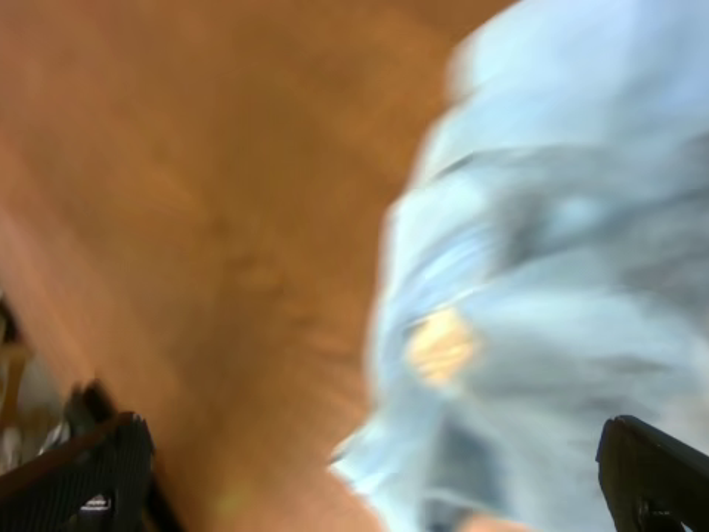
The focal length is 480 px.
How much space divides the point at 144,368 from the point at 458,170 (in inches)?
11.62

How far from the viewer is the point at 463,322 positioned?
22.1cm

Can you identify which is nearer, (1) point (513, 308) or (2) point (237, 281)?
(1) point (513, 308)

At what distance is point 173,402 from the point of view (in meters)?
0.361

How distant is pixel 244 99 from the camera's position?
1.016ft

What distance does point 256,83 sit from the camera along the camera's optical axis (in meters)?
0.303

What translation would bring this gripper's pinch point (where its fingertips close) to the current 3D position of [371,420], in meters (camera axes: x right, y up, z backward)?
(0.006, -0.048, -0.160)

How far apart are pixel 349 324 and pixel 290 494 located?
116 mm

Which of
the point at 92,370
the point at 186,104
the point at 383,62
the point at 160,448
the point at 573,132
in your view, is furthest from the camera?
the point at 92,370

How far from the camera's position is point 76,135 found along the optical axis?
1.440 ft

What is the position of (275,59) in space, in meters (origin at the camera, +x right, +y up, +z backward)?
(-0.048, 0.126, -0.293)

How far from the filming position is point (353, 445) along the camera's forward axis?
26.2 centimetres

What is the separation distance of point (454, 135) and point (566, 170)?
2.14 inches

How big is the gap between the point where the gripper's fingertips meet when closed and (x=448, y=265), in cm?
14.0

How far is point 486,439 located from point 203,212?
0.235 m

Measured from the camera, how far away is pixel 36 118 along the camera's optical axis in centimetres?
48.4

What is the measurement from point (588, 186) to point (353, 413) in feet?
0.542

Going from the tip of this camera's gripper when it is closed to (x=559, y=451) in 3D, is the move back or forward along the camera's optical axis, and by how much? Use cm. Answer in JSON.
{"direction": "forward", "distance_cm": 10.7}

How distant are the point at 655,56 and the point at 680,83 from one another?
1.4 cm

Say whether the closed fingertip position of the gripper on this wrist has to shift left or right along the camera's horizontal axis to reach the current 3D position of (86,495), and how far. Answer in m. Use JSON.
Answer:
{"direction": "left", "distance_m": 0.046}

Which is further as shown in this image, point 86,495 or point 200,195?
point 200,195

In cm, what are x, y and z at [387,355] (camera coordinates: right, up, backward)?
(1.7, -4.6, -24.7)

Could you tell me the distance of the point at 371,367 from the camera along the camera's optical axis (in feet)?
0.843

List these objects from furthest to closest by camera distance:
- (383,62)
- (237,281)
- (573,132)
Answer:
1. (237,281)
2. (383,62)
3. (573,132)

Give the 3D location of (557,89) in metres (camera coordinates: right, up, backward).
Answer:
(0.087, 0.075, -0.199)

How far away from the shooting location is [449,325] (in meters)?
0.225

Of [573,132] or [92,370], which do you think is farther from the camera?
[92,370]
